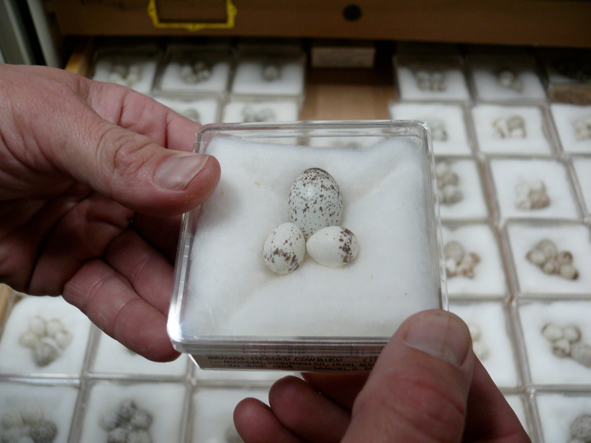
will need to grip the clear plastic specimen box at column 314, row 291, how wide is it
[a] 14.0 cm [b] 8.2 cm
b

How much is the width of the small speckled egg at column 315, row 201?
1.6 cm

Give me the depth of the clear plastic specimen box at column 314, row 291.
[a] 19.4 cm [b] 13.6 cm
a

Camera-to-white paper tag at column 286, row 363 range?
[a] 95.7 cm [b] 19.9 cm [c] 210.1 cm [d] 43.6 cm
b

